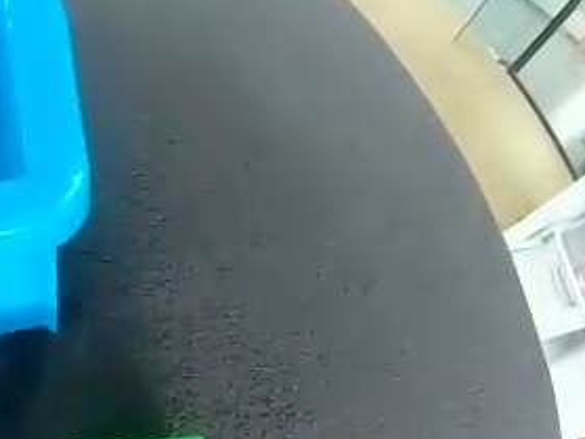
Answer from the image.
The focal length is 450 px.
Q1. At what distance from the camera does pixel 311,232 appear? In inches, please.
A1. approximately 6.3 inches

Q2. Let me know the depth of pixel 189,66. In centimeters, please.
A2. approximately 18.1 centimeters

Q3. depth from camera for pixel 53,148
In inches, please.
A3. approximately 2.3 inches

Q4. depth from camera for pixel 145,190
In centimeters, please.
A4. approximately 14.0 centimeters

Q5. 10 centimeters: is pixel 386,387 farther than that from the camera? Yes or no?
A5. yes

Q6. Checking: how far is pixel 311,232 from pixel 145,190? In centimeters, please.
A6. approximately 5.9 centimeters

